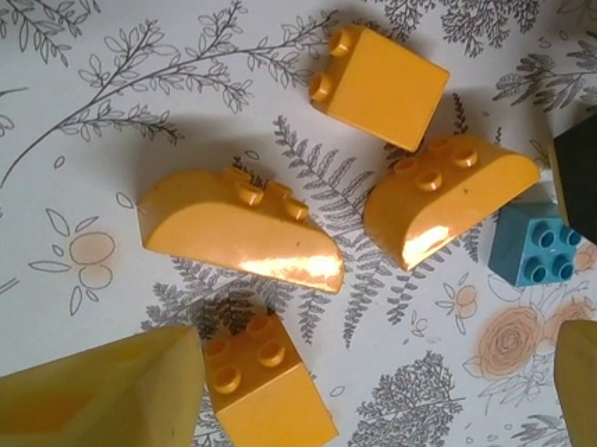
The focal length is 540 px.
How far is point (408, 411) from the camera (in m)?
0.250
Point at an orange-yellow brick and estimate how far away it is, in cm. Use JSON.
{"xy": [269, 390], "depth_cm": 17.6}
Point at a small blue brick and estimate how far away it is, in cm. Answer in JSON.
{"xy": [539, 247], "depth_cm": 22.7}
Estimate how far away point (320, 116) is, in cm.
19.3
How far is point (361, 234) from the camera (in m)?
0.213
